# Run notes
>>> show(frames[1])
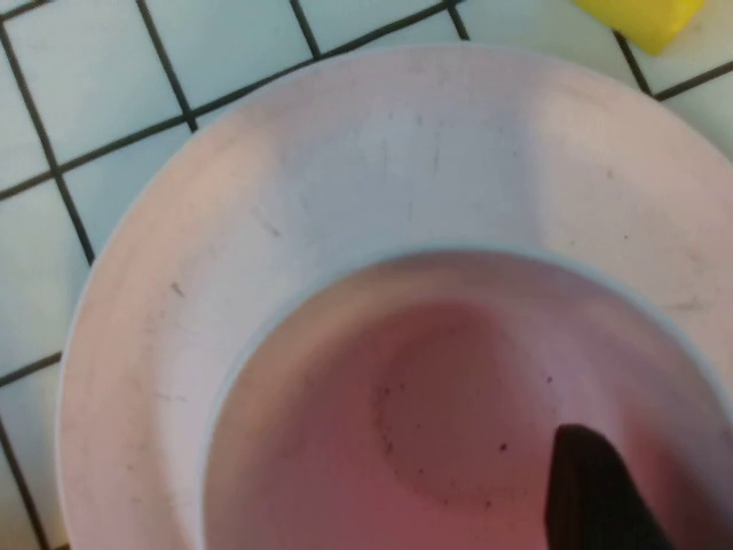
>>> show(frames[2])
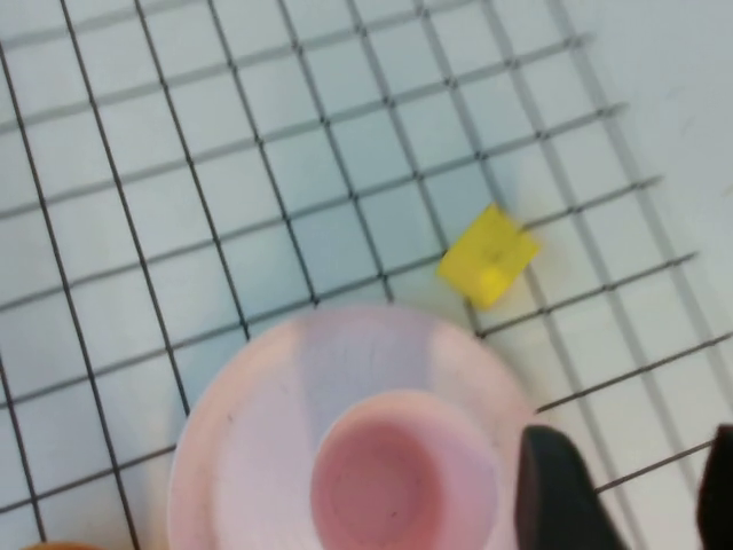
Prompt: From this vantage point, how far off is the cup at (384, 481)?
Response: About 36.4 centimetres

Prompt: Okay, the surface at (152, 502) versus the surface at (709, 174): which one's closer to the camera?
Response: The surface at (152, 502)

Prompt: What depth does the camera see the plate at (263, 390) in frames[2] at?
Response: About 36.4 centimetres

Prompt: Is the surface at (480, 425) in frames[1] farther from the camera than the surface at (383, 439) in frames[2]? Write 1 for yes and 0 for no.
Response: 0

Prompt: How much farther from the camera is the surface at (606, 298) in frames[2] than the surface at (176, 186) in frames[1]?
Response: 21.3 centimetres

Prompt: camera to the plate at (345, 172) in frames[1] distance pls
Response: About 18.8 centimetres

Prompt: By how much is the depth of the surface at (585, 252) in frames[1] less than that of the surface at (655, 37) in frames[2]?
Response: 24.0 centimetres

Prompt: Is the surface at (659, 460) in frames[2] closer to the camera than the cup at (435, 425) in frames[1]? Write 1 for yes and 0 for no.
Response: 0

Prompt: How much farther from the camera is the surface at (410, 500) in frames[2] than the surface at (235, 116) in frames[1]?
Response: 18.2 centimetres

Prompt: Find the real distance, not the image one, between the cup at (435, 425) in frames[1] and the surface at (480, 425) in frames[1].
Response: About 1.2 centimetres

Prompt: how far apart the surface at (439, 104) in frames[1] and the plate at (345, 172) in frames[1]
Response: About 3.1 centimetres

